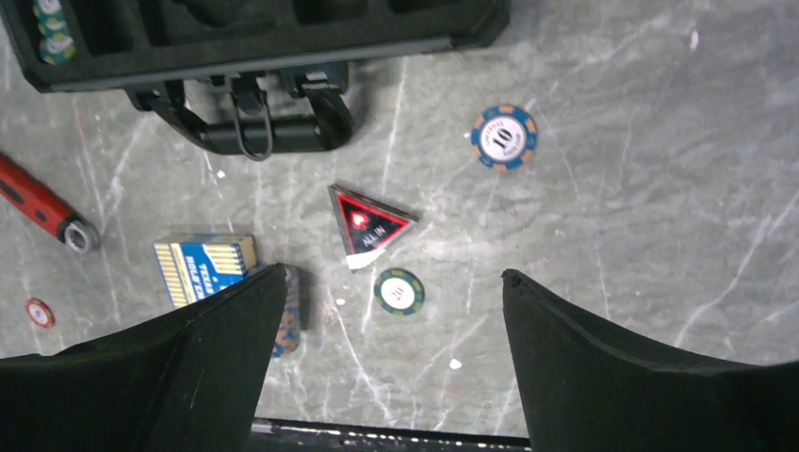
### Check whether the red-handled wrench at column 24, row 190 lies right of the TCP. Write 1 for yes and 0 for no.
0

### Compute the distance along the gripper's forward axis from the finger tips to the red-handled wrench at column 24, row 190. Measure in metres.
approx. 0.191 metres

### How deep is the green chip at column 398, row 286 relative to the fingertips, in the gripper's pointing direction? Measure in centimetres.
approx. 8.5 centimetres

